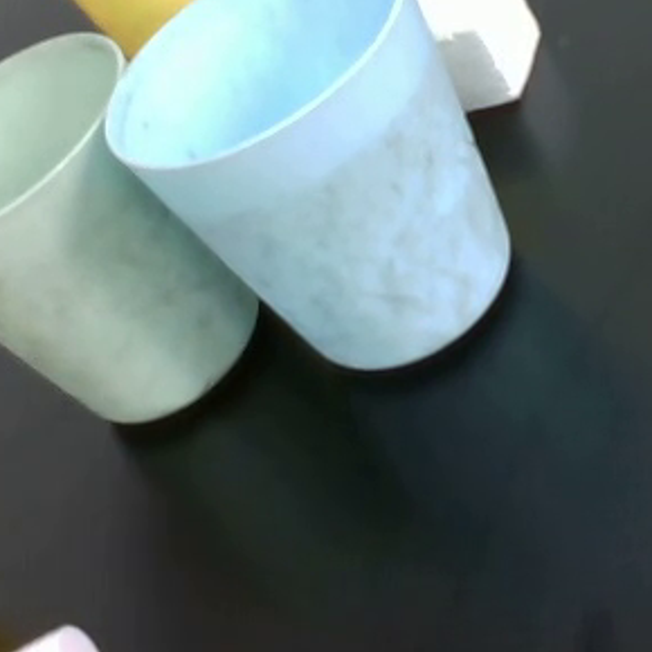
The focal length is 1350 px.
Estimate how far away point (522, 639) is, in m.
0.249
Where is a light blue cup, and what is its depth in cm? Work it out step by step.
Location: (347, 189)
Opposite edges: (229, 264), (439, 54)
Size in the image = sqrt((439 - 229)**2 + (264 - 54)**2) = 297 px
True size ~ 6.3 cm
Depth = focal length * true size / size in the image = 1350 * 6.3 / 297 = 28.6 cm
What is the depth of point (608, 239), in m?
0.311
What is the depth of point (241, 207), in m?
0.271
